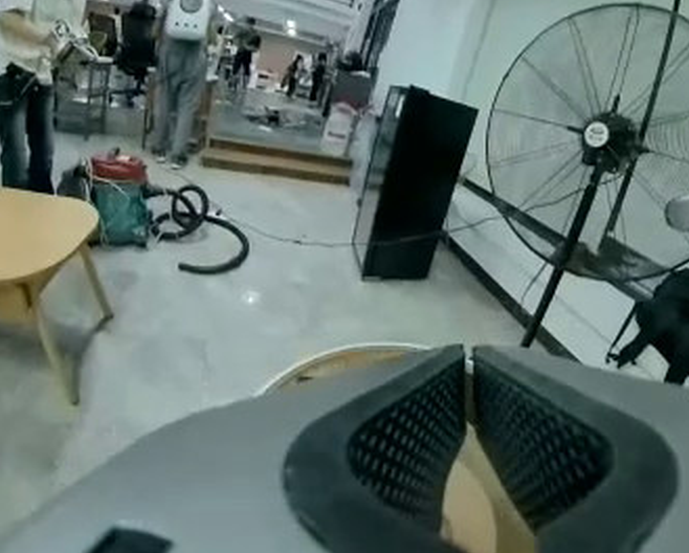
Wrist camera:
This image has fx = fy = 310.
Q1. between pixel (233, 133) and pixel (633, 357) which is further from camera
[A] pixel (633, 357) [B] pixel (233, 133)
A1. [B] pixel (233, 133)

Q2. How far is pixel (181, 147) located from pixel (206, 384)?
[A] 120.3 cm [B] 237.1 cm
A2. [B] 237.1 cm

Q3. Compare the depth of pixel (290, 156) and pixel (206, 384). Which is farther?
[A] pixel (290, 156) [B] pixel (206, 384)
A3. [A] pixel (290, 156)

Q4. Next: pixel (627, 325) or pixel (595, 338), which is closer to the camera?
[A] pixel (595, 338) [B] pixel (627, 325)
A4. [B] pixel (627, 325)

